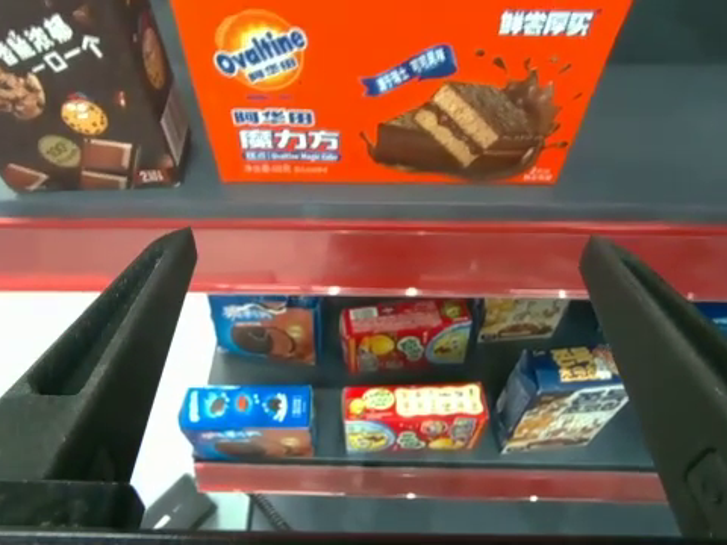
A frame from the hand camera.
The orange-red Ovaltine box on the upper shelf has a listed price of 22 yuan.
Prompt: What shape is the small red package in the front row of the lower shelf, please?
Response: A rectangular box

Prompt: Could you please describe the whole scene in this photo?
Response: The photo looks between two dark gripper fingers at store-style shelves with red front edges. A large orange-red Ovaltine box and a dark brown snack box stand on the upper shelf. Smaller blue, red and mixed-color snack boxes are arranged in rows on the shelf below.

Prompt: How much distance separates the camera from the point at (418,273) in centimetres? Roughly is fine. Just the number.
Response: 24

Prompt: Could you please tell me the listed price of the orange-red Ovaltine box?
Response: The listed price of the orange-red Ovaltine box is 22 yuan.

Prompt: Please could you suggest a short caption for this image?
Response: Gripper facing shelves of boxed snacks

